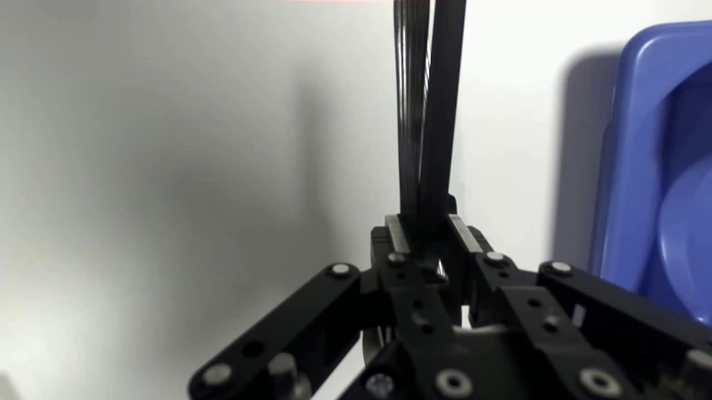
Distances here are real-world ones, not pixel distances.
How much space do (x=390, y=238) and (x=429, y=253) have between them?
0.026 metres

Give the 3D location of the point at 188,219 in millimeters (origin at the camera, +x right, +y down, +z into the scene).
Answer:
(-131, 16, 309)

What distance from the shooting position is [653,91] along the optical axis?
0.727 ft

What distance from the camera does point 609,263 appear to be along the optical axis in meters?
0.259

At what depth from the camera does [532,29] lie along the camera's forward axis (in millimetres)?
256

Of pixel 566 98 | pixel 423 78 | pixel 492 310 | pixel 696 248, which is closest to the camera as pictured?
pixel 492 310

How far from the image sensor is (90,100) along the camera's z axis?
0.933 ft

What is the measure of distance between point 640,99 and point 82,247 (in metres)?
0.419

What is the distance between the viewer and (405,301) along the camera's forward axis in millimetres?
98

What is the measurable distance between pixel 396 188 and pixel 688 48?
18.9 centimetres

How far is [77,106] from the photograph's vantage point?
0.940 ft

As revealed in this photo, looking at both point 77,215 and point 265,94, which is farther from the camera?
point 77,215

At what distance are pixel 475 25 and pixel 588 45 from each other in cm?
7.8

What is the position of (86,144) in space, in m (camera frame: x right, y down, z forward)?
(-0.204, -0.042, 0.295)

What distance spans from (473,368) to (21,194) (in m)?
0.376

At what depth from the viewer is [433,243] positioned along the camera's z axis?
0.163 meters

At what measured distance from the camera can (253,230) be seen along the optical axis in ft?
1.014

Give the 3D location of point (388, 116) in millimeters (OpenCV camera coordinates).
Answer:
(28, -60, 277)

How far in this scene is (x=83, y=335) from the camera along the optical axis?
1.140ft

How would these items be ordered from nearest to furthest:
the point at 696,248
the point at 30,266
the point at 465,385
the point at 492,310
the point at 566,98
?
the point at 465,385, the point at 492,310, the point at 566,98, the point at 696,248, the point at 30,266

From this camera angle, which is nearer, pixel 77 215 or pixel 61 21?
pixel 61 21

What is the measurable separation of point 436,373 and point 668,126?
291 millimetres

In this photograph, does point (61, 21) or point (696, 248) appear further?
point (696, 248)
